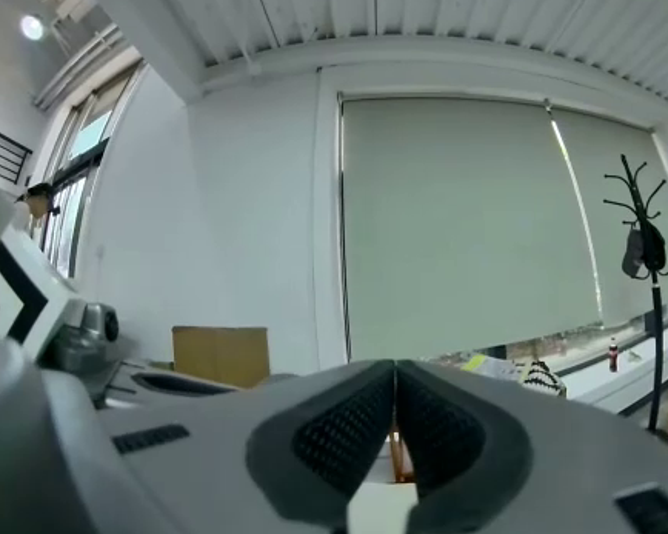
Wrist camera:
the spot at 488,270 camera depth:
1157 mm
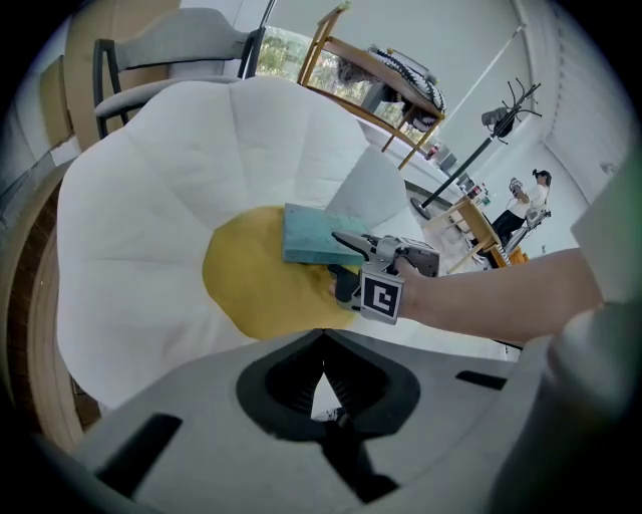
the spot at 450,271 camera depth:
1049 mm
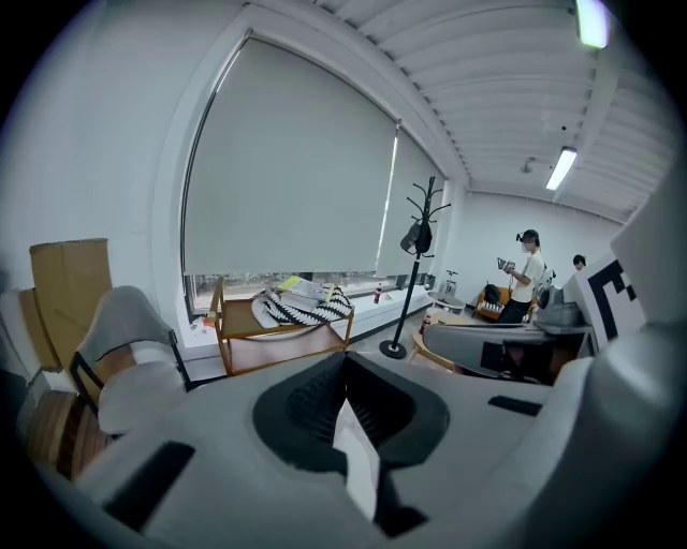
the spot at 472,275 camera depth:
2878 mm
